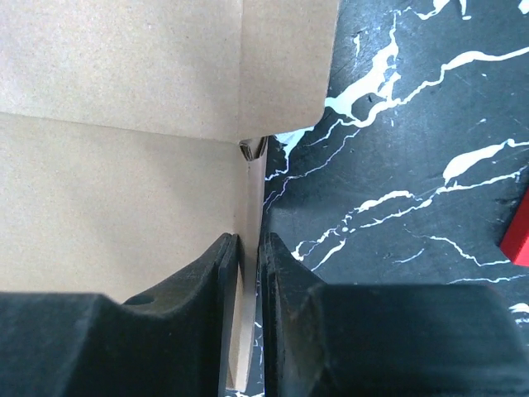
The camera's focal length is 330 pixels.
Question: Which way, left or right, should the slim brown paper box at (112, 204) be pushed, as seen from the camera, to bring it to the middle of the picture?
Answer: right

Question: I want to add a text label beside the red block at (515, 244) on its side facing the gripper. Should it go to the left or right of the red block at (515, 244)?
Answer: left

